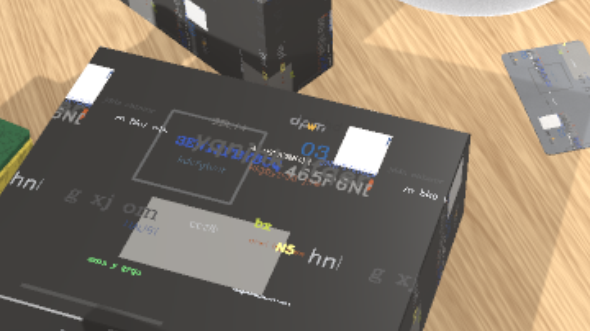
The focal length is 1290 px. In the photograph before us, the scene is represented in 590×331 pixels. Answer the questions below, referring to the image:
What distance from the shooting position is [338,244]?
62.0 centimetres

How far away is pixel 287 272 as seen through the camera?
610 mm

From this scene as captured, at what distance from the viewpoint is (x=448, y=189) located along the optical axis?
0.639 meters

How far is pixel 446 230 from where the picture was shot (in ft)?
2.168

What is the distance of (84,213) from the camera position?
2.095 feet

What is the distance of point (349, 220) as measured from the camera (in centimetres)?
62.9

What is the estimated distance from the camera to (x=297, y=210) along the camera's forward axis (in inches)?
24.97

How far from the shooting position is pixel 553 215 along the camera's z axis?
2.330 feet

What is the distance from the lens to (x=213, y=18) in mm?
756
